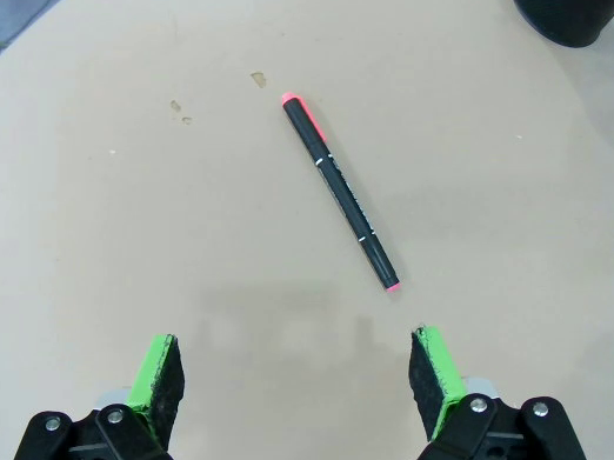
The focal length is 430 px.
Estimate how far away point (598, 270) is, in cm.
22.0
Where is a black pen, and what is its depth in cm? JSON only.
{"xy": [340, 190], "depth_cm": 24.5}
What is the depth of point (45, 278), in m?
0.276
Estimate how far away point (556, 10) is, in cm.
21.0
